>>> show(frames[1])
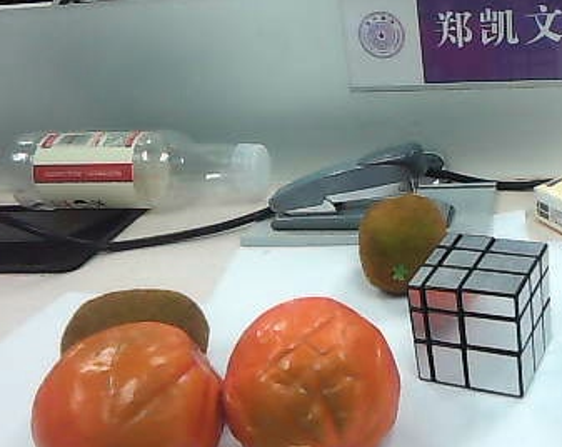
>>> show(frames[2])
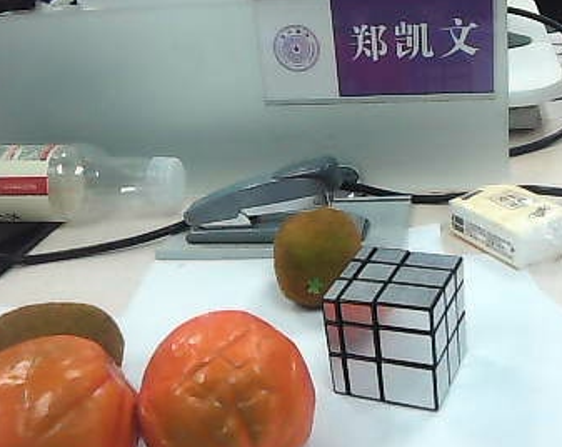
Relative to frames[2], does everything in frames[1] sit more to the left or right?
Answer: Right.
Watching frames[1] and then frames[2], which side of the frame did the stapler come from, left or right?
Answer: Right.
